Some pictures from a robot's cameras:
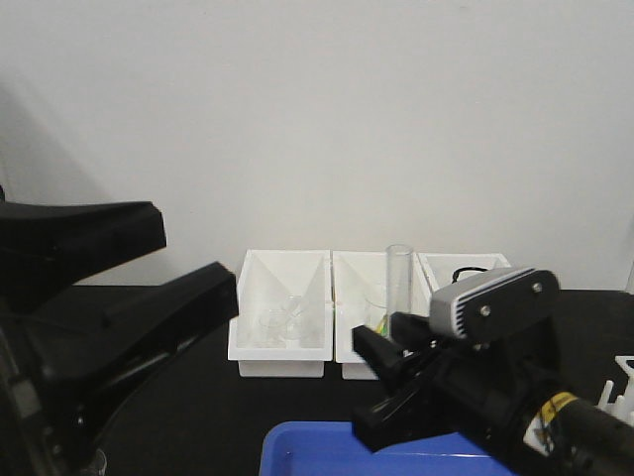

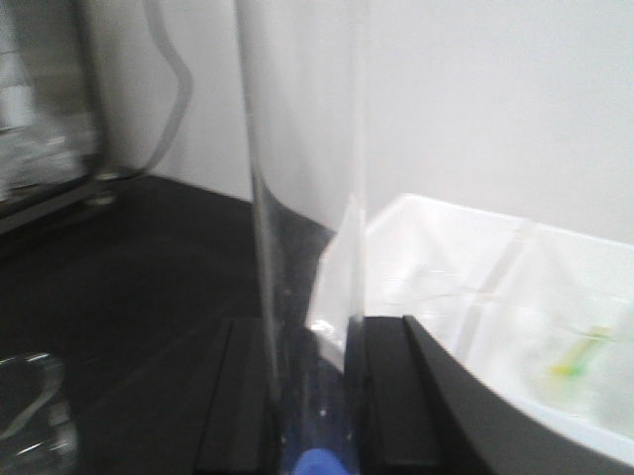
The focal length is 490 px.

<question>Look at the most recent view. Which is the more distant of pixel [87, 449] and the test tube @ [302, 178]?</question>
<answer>pixel [87, 449]</answer>
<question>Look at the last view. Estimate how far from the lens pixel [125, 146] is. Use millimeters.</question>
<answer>988</answer>
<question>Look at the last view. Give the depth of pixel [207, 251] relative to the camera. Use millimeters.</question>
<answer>787</answer>
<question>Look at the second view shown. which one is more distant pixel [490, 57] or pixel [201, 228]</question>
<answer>pixel [201, 228]</answer>
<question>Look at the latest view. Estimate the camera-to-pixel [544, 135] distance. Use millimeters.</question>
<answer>566</answer>
